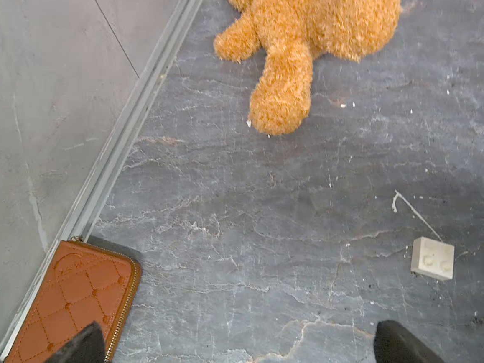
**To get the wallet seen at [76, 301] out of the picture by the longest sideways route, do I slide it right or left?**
right

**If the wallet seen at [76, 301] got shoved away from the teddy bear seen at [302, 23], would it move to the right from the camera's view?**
no

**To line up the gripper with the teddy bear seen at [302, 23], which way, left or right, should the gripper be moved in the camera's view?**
right

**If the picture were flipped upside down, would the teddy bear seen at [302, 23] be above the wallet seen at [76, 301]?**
no

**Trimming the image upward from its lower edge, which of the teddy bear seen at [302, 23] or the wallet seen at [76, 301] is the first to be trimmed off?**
the wallet

